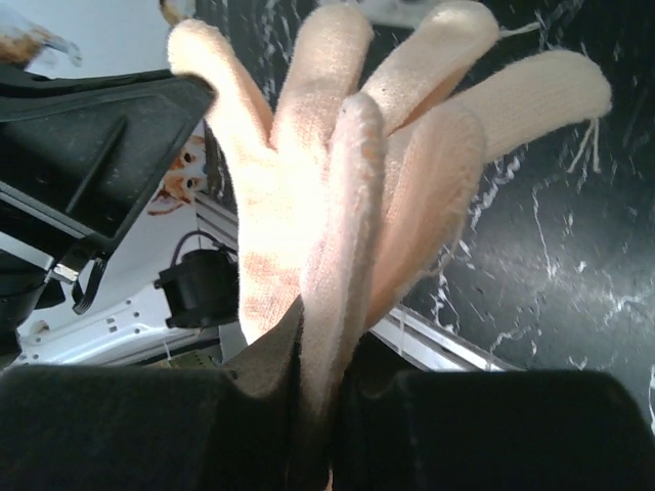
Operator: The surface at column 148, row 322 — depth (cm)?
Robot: 45.2
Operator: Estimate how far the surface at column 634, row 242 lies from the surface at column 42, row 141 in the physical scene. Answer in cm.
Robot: 29.3
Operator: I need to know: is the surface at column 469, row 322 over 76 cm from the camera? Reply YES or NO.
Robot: NO
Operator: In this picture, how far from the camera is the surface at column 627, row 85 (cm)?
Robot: 20.7
